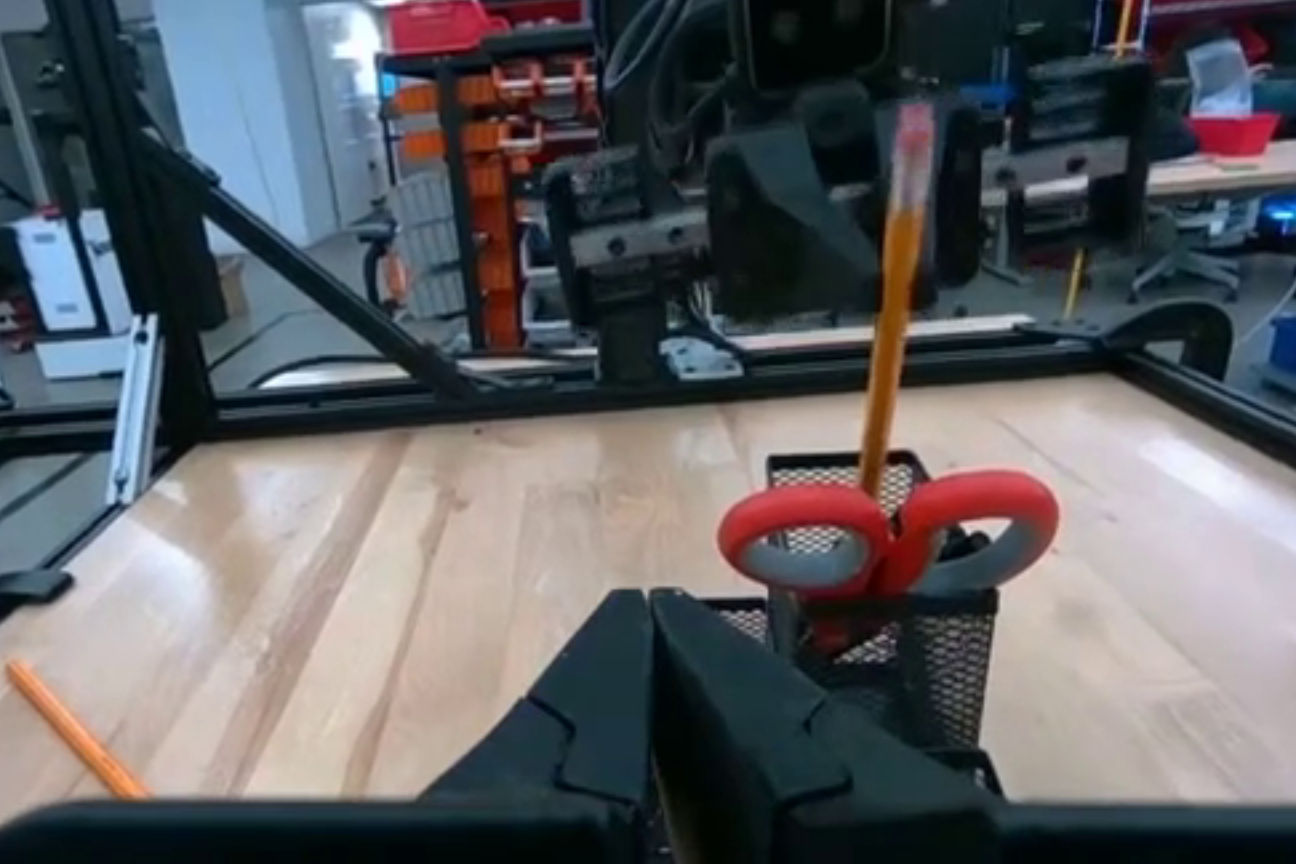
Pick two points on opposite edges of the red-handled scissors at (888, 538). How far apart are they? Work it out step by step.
Physical size ≈ 7.2 cm
Endpoints: (722, 551), (1057, 525)
Apparent size = sqrt((1057 - 722)^2 + (551 - 525)^2) = 336 px
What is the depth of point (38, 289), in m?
3.612
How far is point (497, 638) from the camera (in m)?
0.408
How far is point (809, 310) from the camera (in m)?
0.231
